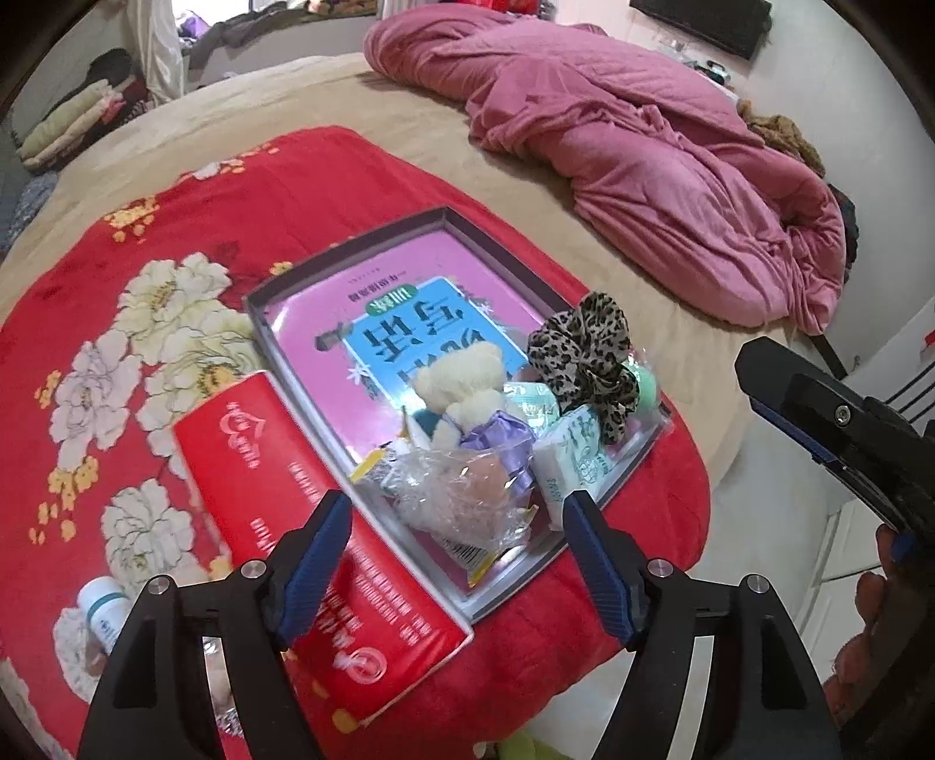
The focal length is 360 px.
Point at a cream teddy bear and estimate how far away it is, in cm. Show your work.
Position in the image: (462, 386)
Endpoints: (429, 409), (506, 381)
Span in pixels = √((506 - 429)² + (409 - 381)²) = 82 px
Real span ≈ 5.3 cm
Depth = focal length × real span / span in pixels = 360 × 5.3 / 82 = 23.3 cm
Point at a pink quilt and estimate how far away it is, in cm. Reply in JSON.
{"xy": [735, 225], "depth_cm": 37.6}
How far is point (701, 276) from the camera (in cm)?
35.1
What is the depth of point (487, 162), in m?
0.495
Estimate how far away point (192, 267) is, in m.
0.302
